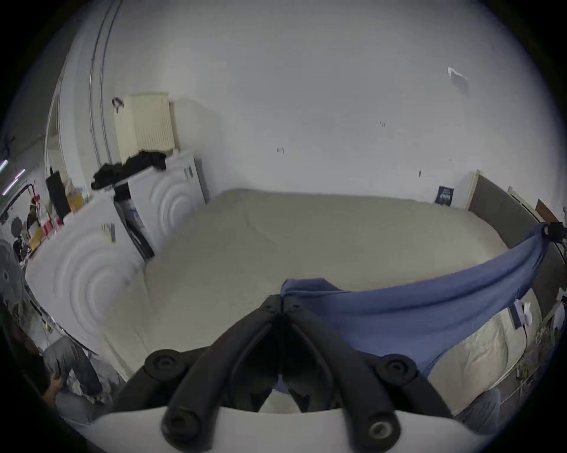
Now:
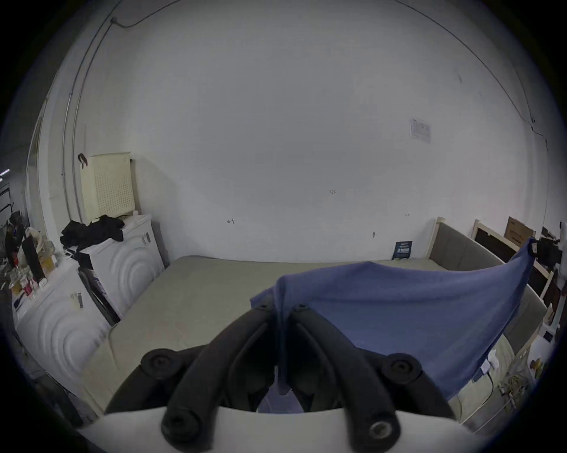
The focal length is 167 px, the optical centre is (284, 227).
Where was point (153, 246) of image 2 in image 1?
[195, 181]
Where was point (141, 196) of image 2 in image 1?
[180, 135]
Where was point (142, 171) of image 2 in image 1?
[182, 110]
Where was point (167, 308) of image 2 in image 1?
[215, 231]
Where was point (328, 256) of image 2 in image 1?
[376, 190]
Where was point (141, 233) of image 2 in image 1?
[184, 166]
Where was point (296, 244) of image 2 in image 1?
[346, 175]
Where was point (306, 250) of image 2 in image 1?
[355, 182]
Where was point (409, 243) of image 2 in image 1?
[451, 191]
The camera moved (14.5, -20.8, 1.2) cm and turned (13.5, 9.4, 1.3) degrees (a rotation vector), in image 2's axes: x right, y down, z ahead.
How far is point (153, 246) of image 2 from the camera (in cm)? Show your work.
Match in image 1: (195, 181)
Lens distortion: too large to triangulate
Estimated depth ≈ 96.8 cm
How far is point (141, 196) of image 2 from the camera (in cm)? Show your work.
Match in image 1: (180, 135)
Lens distortion: too large to triangulate
Estimated depth ≈ 100.3 cm
